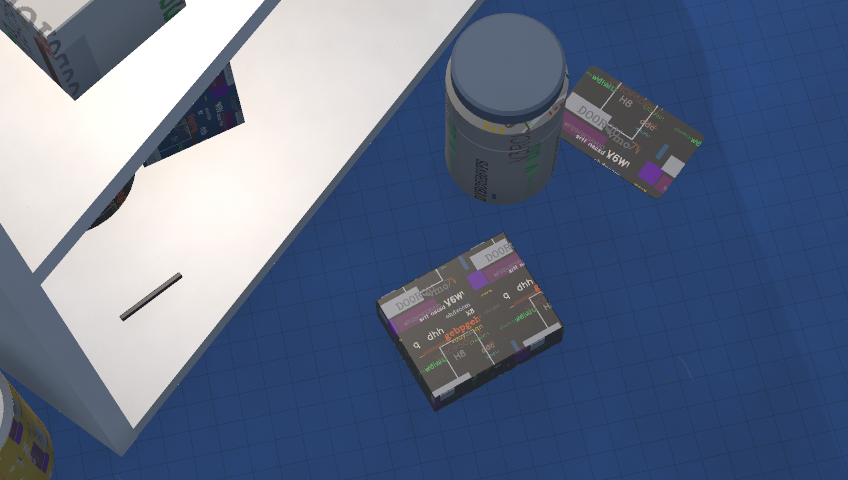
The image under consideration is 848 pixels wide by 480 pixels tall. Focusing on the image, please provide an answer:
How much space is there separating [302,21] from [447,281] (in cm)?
20.3

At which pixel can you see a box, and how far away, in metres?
(469, 321), 0.995 metres

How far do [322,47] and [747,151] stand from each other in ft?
0.899

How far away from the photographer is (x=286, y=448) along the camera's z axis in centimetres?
99.8

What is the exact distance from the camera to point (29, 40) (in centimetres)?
75.1

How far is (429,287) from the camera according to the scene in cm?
100.3

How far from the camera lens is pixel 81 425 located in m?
0.993

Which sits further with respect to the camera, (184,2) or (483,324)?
(483,324)

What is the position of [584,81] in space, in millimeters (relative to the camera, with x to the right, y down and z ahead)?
(102, -100, 1082)

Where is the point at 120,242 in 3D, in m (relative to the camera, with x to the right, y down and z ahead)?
(-0.183, 0.002, 1.029)

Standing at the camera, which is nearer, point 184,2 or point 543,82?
point 184,2

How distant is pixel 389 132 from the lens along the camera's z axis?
107.1cm

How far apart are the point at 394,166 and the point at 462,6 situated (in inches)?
4.48

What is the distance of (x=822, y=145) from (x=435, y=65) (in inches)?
9.77

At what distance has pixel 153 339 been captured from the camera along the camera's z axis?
100.7cm

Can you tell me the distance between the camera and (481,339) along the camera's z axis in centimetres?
99.1

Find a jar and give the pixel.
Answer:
(504,108)

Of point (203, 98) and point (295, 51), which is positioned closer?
point (203, 98)

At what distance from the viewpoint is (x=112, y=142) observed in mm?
767
